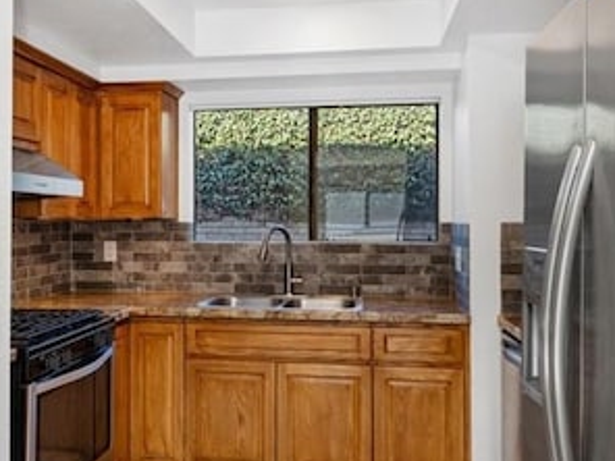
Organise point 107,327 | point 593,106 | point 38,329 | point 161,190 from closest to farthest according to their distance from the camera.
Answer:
point 593,106 < point 38,329 < point 107,327 < point 161,190

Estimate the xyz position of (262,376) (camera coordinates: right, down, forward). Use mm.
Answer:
(-225, 714, 3353)

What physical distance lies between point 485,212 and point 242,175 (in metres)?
1.57

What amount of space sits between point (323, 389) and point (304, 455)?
335 mm

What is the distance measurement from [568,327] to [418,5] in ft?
7.99

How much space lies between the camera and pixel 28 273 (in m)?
3.68

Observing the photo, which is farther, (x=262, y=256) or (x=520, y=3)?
(x=262, y=256)

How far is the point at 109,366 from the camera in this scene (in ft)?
9.93

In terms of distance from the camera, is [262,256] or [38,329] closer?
[38,329]

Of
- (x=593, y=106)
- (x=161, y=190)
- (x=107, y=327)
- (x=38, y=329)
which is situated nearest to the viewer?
(x=593, y=106)

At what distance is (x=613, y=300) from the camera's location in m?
1.07

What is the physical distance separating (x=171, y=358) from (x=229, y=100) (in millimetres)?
1649

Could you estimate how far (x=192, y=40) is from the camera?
341cm

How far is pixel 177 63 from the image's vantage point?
142 inches

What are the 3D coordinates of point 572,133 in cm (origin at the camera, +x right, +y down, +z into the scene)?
(48, -18, 127)

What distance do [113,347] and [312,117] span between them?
186 centimetres

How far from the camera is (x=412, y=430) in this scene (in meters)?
3.27

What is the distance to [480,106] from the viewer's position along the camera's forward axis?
326cm

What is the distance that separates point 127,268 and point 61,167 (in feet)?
3.70

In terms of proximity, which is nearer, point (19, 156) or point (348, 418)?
point (19, 156)

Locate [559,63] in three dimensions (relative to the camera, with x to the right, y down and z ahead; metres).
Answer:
(0.49, -0.33, 1.36)

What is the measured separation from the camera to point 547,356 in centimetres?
120

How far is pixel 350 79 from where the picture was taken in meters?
3.80
